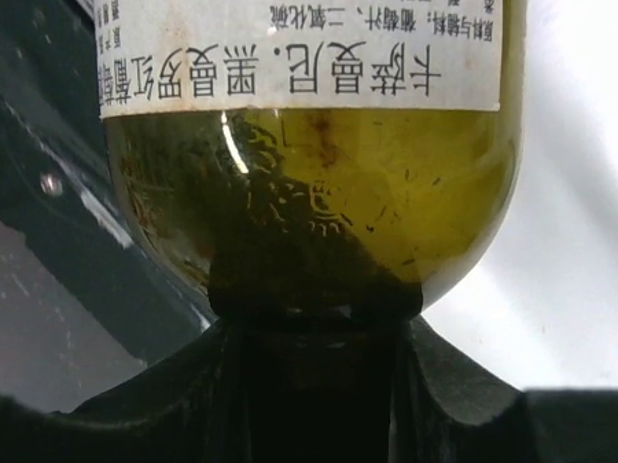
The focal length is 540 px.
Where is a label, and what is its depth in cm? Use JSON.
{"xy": [239, 2], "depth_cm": 7.6}
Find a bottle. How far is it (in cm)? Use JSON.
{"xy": [312, 59], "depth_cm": 7.7}
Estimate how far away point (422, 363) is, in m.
0.092
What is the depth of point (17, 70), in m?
0.261
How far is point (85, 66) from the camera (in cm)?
25.4
